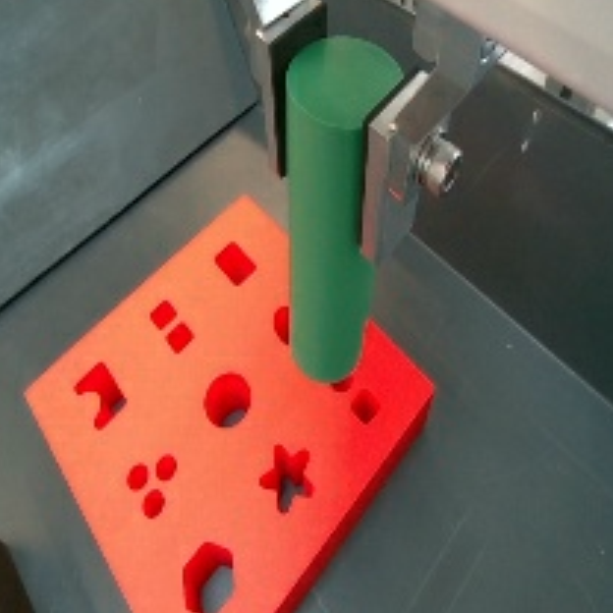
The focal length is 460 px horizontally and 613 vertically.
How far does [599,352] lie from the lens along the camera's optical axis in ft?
1.239

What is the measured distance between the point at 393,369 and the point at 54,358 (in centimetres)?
31.4

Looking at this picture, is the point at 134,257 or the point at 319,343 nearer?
the point at 319,343

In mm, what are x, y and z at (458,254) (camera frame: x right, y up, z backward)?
(148, 38, -445)

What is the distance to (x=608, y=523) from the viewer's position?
34.5 cm

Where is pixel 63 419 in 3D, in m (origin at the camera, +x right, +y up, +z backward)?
(-0.183, -0.064, -0.349)

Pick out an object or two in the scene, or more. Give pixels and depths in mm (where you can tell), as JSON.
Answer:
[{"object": "green cylindrical peg", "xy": [337, 204], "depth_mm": 131}, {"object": "red block", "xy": [225, 425]}]

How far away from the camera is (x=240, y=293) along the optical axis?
393mm

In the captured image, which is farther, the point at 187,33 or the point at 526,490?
the point at 187,33

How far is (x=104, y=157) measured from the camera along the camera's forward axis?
1.639 feet

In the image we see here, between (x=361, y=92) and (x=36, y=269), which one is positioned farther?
(x=36, y=269)

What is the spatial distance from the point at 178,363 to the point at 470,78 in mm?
306

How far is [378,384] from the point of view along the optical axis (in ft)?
1.149

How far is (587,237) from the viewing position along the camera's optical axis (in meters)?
0.353

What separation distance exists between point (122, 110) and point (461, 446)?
436 millimetres

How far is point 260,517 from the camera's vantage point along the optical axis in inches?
12.28

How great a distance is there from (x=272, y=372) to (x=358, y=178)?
24.5 cm

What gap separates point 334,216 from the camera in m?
0.134
